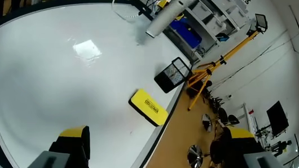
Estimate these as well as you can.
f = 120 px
The span of the eraser at (148, 106) along its longest direction is 11.3 centimetres.
A straight line from the eraser at (148, 106) to the probe at (167, 15) would be 26.8 centimetres long.
